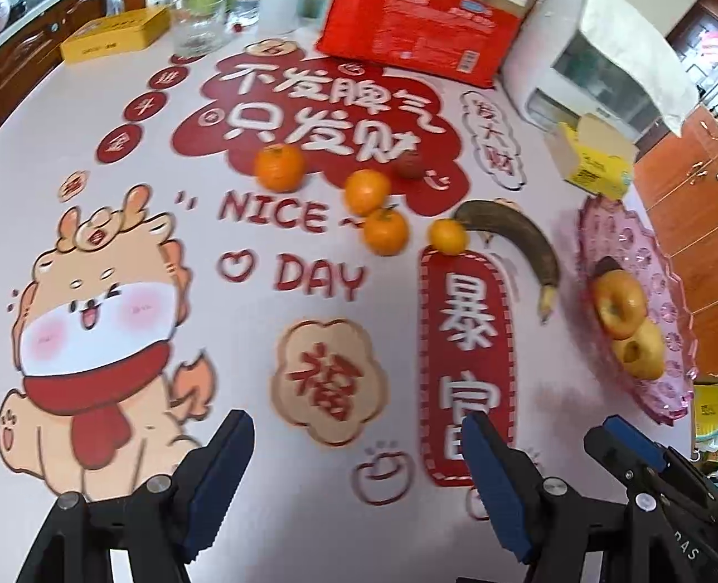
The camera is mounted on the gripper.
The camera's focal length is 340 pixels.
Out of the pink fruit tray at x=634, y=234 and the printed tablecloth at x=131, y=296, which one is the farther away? pink fruit tray
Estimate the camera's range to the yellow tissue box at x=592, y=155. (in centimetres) 39.6
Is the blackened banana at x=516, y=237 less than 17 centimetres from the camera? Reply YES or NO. NO.
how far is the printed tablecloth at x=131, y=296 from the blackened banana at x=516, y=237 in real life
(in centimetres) 35.6
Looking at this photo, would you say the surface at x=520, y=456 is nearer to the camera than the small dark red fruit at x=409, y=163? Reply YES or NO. YES.
